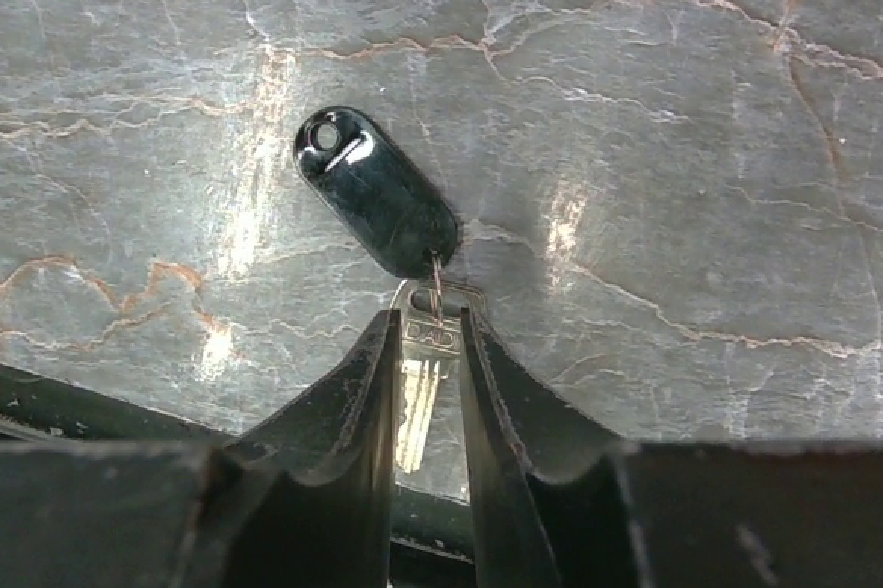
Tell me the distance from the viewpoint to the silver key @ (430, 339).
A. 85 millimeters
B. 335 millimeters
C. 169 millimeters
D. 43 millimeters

C

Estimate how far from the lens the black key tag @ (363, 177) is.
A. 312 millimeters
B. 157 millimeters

B

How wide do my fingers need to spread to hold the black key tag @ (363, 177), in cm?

2.2 centimeters

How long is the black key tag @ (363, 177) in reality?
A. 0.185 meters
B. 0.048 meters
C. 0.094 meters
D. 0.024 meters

B

